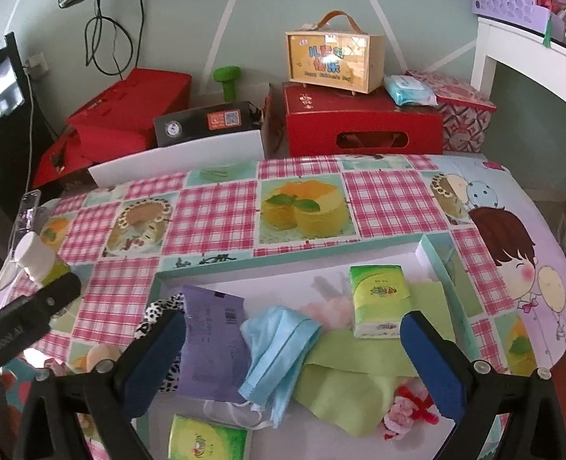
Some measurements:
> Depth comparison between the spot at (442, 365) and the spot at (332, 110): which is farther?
The spot at (332, 110)
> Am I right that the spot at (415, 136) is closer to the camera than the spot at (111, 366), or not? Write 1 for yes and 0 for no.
0
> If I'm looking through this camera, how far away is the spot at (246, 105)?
41.9 cm
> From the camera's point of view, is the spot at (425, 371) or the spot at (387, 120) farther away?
The spot at (387, 120)
